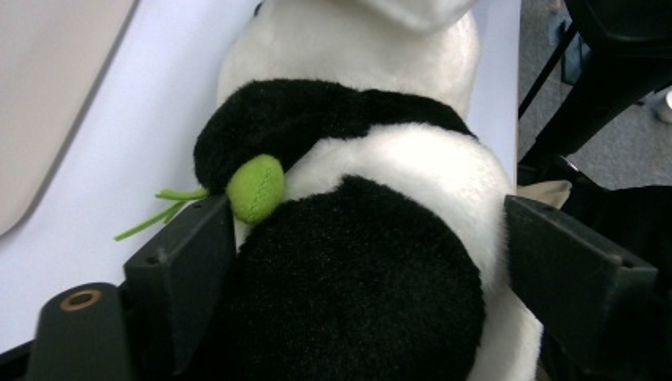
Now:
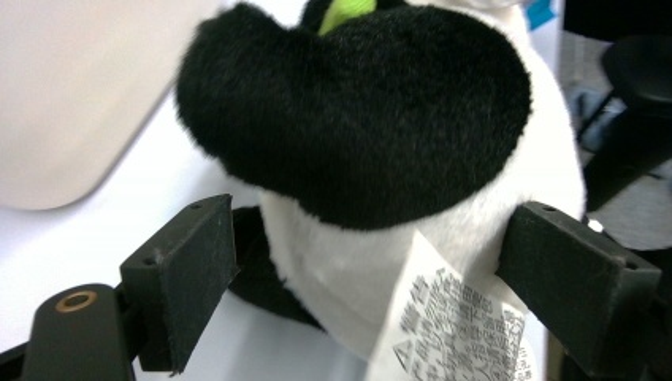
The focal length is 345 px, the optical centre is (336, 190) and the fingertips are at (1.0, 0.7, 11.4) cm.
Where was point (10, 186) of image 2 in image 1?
out of view
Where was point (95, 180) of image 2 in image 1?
[27, 206]
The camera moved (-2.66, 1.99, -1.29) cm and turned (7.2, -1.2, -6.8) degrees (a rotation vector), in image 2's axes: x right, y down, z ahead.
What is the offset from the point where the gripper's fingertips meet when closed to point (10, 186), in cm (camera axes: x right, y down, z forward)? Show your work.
In image 1: out of view, so can't triangulate
Depth ≈ 16.9 cm
Right of the camera = (x - centre x) · depth / focal length = (10 - 336) · 16.9 / 345 = -16.0 cm
Down from the camera = (y - centre y) · depth / focal length = (186 - 190) · 16.9 / 345 = -0.2 cm
From the fingertips = (right, down, depth) - fingertips = (-16.0, -0.2, 16.9) - (1.0, 0.7, 11.4) = (-17.0, -0.9, 5.5) cm
Between the fingers? no
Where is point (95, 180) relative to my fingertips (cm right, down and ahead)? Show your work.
In image 1: (27, 206)
Lens distortion: small
Corrected for the turn = (27, 206) rotated by (-7.2, 1.2, 6.8) degrees = (35, 213)
Parallax in x = 35 - 95 = -60 px
Pixels from centre = 35 - 336 = -301 px
Depth = (focal length · move right - pixels from centre · move ahead) / parallax = (345 · (-2.66) - (-301) · (-1.29)) / (-60) = (-917.7 - 388.29) / (-60) = -1305.99 / (-60) = 21.8 cm
Right of the camera ≈ -15.4 cm
Down from the camera ≈ -0.7 cm
From the fingertips = (right, down, depth) - fingertips = (-15.4, -0.7, 21.8) - (1.0, 0.7, 11.4) = (-16.4, -1.4, 10.4) cm
Between the fingers? no
